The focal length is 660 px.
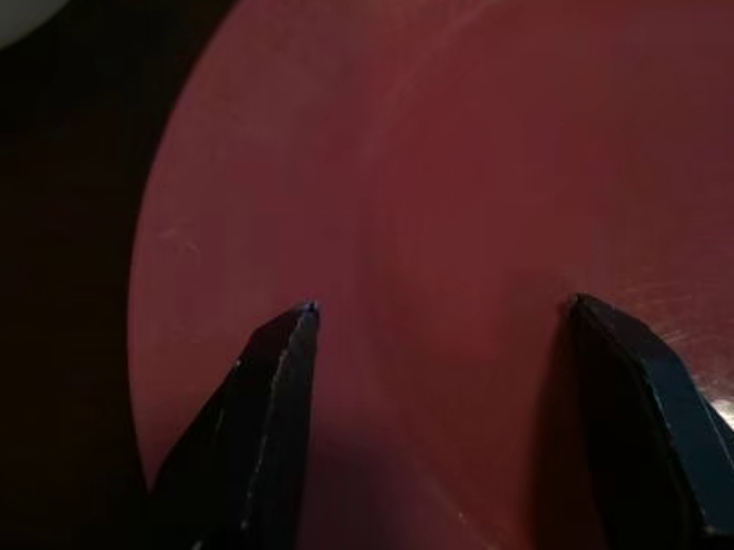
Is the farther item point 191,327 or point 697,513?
point 191,327

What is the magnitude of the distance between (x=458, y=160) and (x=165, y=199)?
0.051 metres

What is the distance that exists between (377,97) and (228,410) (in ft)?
0.212

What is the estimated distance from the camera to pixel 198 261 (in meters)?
0.108

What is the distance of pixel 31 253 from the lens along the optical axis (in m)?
0.124

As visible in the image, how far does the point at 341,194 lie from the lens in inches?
4.64

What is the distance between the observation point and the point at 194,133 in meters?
0.109

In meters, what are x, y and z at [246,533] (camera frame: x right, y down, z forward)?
(-0.013, 0.027, 0.070)

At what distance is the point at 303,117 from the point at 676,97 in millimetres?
72

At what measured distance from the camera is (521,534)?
0.097 metres

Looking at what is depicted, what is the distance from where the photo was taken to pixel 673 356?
0.085 m

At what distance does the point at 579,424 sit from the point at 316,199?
58 mm

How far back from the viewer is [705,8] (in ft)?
0.427

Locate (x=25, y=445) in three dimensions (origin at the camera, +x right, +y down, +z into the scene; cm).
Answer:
(-5.6, 2.8, 11.1)

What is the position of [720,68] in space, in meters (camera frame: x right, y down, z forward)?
(0.070, -0.041, 0.125)

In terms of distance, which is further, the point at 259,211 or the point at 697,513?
the point at 259,211

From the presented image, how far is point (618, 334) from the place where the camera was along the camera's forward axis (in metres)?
0.094

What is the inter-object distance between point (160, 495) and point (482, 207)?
0.233ft

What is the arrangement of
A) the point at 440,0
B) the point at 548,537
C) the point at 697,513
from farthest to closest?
1. the point at 440,0
2. the point at 548,537
3. the point at 697,513

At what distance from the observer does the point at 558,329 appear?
0.107 m

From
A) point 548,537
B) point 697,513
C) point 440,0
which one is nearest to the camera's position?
point 697,513

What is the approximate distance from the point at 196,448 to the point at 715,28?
0.125 meters

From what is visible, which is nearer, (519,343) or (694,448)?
(694,448)
